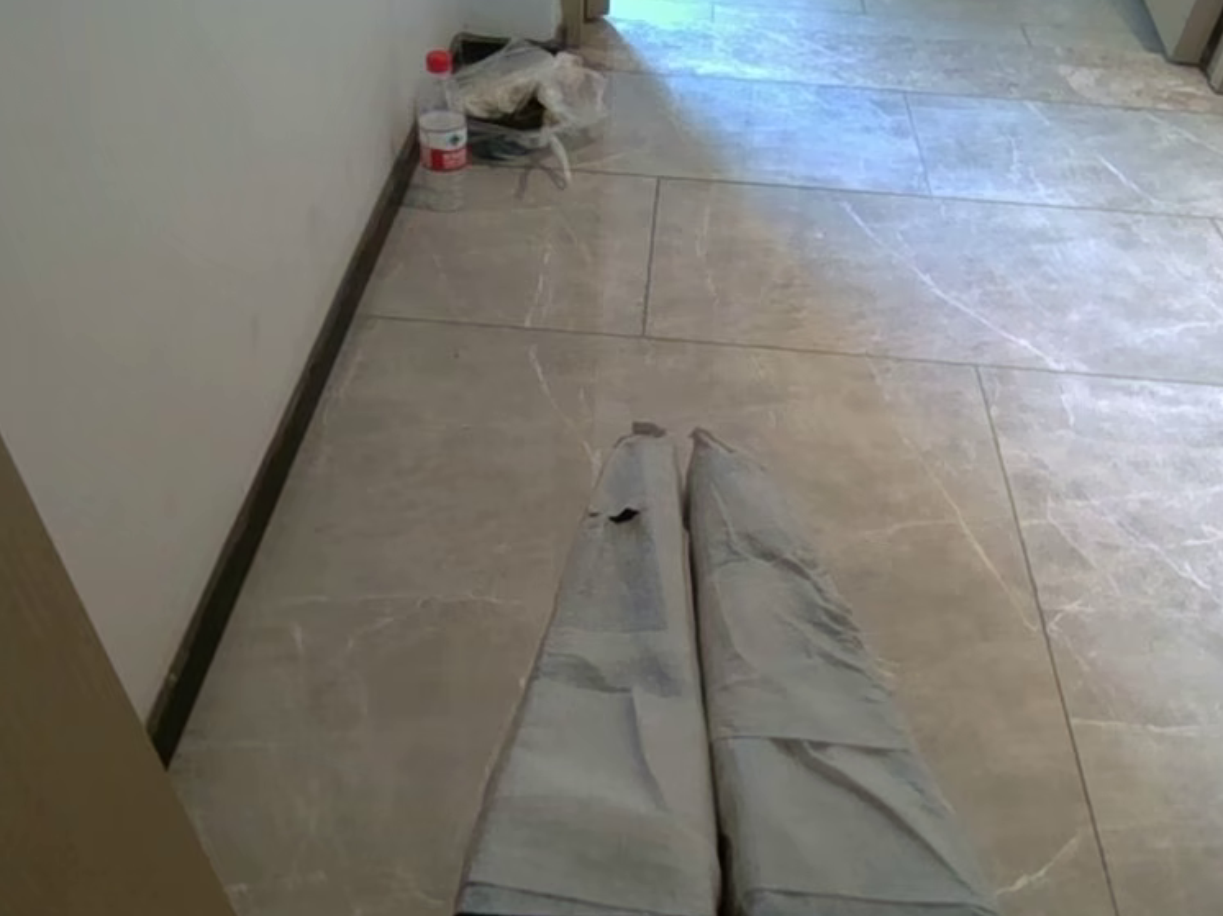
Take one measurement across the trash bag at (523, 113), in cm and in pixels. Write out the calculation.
True size ≈ 16.6 cm
Endpoints: (506, 161), (546, 51)
Size in pixels = sqrt((546 - 506)^2 + (161 - 51)^2) = 117 px
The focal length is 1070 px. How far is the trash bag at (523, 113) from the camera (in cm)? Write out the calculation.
Distance = focal length * true size / size in pixels = 1070 * 16.6 / 117 = 151.8 cm
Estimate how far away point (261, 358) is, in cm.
106.0
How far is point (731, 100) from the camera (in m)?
1.79
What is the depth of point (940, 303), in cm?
137.1
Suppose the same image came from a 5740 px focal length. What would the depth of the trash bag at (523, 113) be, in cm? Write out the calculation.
Distance = focal length * true size / size in pixels = 5740 * 16.6 / 117 = 814.4 cm
